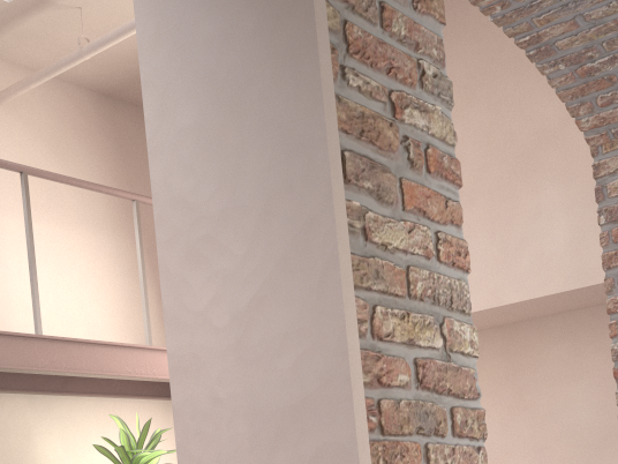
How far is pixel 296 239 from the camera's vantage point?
173 cm

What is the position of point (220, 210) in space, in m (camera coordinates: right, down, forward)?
(-0.15, -0.03, 1.83)

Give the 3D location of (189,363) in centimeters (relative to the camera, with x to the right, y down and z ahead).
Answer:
(-21, 22, 183)

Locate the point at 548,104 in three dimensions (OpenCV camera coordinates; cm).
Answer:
(139, -70, 657)

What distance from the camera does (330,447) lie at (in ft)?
5.33

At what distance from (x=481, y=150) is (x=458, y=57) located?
2.02ft

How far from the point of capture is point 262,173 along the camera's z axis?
70.5 inches

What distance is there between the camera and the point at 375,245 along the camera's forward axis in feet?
5.86

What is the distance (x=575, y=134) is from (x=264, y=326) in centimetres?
500

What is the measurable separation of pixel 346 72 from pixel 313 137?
5.8 inches

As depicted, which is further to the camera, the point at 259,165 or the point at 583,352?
the point at 583,352

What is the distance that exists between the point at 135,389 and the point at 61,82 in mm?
2178

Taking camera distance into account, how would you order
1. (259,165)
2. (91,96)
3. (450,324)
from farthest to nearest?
(91,96) > (450,324) > (259,165)

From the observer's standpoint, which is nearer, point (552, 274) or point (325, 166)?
point (325, 166)

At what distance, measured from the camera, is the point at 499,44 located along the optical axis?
6.83m

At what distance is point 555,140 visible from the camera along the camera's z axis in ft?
21.3

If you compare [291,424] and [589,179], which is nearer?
[291,424]

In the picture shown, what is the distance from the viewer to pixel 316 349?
167 centimetres

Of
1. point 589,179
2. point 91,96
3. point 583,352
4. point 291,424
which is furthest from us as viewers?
point 91,96

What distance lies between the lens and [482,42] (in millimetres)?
6906

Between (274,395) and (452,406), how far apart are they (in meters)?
0.36

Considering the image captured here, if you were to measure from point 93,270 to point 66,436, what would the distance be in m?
1.28

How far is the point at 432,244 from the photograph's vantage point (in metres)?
1.94
